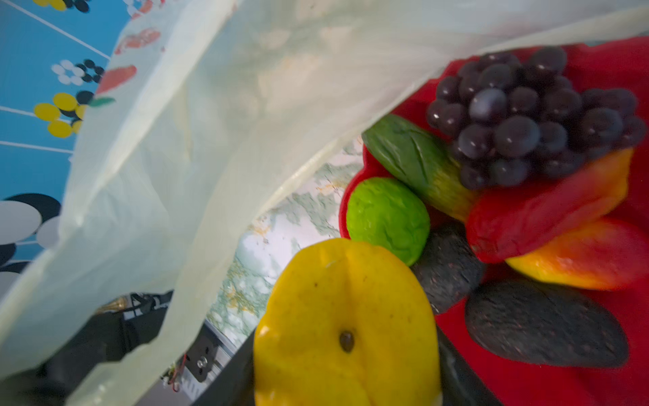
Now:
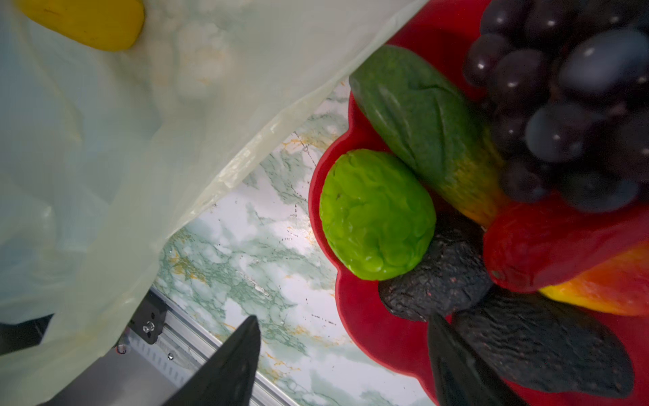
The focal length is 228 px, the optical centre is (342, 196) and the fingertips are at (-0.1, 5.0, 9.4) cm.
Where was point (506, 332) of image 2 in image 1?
[504, 309]
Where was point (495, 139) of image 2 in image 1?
[453, 156]
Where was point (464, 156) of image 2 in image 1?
[437, 170]
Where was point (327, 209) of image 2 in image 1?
[350, 217]
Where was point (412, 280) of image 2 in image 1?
[420, 272]
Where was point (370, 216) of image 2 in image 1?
[378, 211]
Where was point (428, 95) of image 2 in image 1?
[406, 136]
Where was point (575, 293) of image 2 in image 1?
[556, 270]
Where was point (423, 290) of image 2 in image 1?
[429, 278]
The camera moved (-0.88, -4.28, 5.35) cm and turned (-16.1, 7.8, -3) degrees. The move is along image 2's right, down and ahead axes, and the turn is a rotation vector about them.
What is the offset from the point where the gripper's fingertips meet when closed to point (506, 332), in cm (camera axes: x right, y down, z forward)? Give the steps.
Match in image 1: (504, 309)
Lens distortion: small
Corrected for the turn = (504, 309) rotated by (16.1, -7.8, 3) degrees = (446, 238)
Parallax in y = 238 - 332 = -94 px
Pixels from centre = 238 - 196 = 42 px
Depth = (focal length · move down - pixels from centre · move ahead) / parallax = (228 · (-4.28) - 42 · 5.35) / (-94) = (-975.84 - 224.7) / (-94) = -1200.54 / (-94) = 12.8 cm
Right of the camera ≈ 9.2 cm
Down from the camera ≈ 7.2 cm
Offset = (right, down, depth) - fingertips = (9.2, 7.2, 12.8) - (-0.1, 5.0, 9.4) = (9.3, 2.2, 3.4) cm
Would closing now pinch that exact spot? no
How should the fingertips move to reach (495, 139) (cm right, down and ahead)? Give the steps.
Match in image 1: (453, 156)
Lens distortion: small
Corrected for the turn = (453, 156) rotated by (16.1, -7.8, 3) degrees = (428, 95)
Parallax in x = 428 - 495 = -67 px
Pixels from centre = 428 - 342 = 86 px
Depth = (focal length · move right - pixels from centre · move ahead) / parallax = (228 · (-0.88) - 86 · 5.35) / (-67) = (-200.64 - 460.1) / (-67) = -660.74 / (-67) = 9.9 cm
Right of the camera ≈ 6.6 cm
Down from the camera ≈ -2.3 cm
Offset = (right, down, depth) - fingertips = (6.6, -2.3, 9.9) - (-0.1, 5.0, 9.4) = (6.7, -7.3, 0.5) cm
Would closing now pinch that exact spot? no
